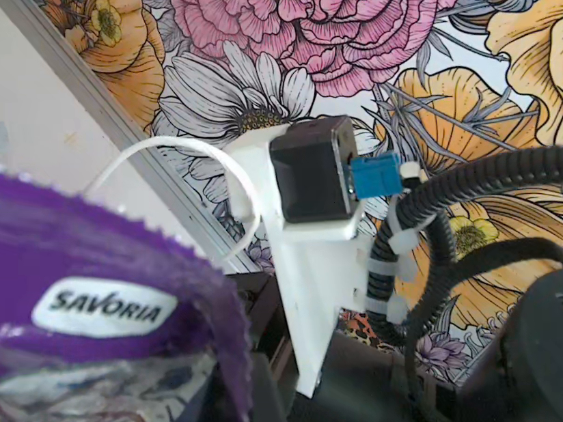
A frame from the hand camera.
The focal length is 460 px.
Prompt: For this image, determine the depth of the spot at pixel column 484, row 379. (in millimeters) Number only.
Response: 163

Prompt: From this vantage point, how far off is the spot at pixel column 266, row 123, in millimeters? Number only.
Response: 595

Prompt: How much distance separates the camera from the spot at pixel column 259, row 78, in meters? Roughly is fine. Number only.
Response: 0.56

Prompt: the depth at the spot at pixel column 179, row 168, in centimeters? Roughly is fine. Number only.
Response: 69

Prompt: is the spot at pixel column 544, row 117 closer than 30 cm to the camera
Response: no

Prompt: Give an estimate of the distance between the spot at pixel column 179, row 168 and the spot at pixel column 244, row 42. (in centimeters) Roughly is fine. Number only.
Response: 23

